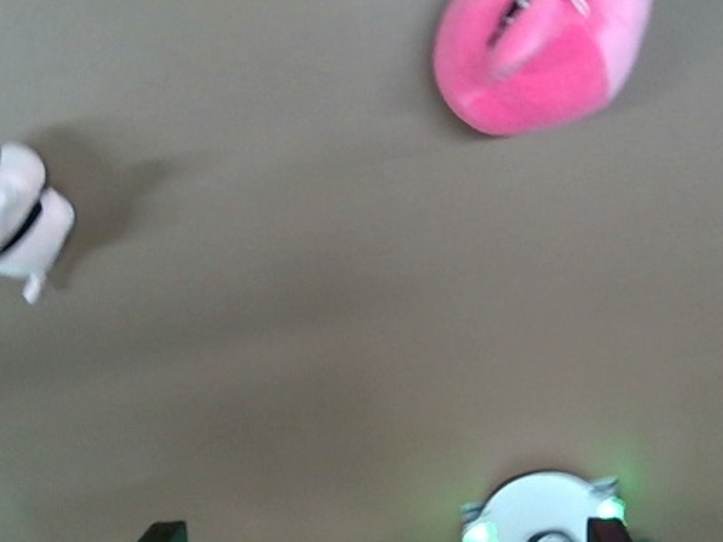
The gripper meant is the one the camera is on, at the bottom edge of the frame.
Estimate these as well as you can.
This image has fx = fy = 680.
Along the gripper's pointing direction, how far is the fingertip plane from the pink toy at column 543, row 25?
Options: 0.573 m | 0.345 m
0.345 m
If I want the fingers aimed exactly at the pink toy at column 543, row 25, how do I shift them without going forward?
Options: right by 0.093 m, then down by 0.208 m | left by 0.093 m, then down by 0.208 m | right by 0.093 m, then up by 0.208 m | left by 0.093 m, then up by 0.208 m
right by 0.093 m, then up by 0.208 m
